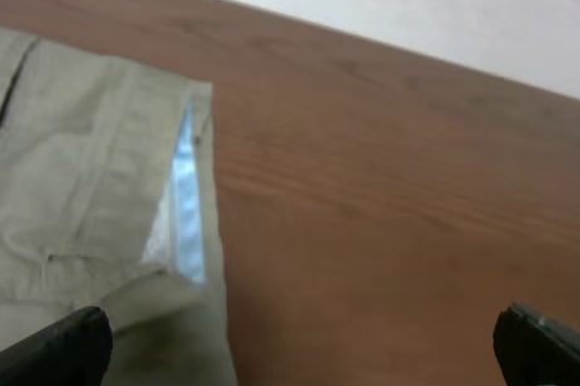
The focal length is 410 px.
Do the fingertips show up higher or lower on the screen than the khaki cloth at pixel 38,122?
Lower.
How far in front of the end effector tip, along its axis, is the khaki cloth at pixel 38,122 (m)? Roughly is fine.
0.18 meters.
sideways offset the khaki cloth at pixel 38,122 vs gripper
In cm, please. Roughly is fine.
17 centimeters left.
